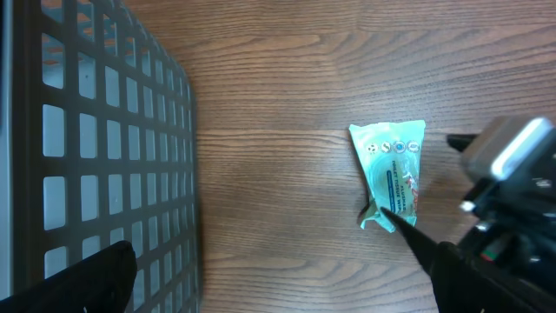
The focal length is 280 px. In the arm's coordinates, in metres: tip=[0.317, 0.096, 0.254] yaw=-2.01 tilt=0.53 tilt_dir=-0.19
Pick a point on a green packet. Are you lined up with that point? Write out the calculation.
Green packet: pixel (387, 142)
Where the gripper would land: (309, 197)
Gap right in the image ≈ 0.093 m
Gap up in the image ≈ 0.067 m
Image right, in the arm's axes = (cos(yaw), sin(yaw)) = (cos(-2.01), sin(-2.01)) = (-0.425, -0.905)
Image up, in the arm's axes = (-sin(yaw), cos(yaw)) = (0.905, -0.425)
Move = gap right × image right + gap up × image up = 0.093 × (-0.425, -0.905) + 0.067 × (0.905, -0.425) = (0.021, -0.113) m
Target = tip + move = (0.317, 0.096) + (0.021, -0.113) = (0.338, -0.017) m
Distance to move = √(0.021² + (-0.113)²) = 0.115 m
Lined up (within 0.02 m)? 0.115 ≥ 0.02, so no
